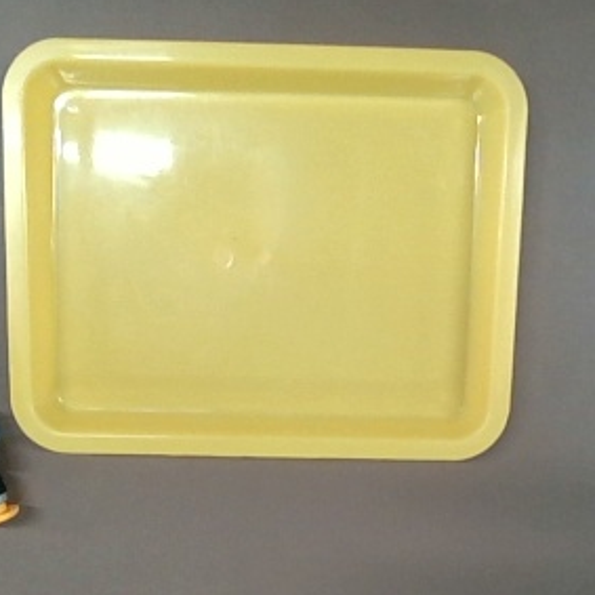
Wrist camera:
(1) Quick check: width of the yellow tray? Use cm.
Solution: 33.4
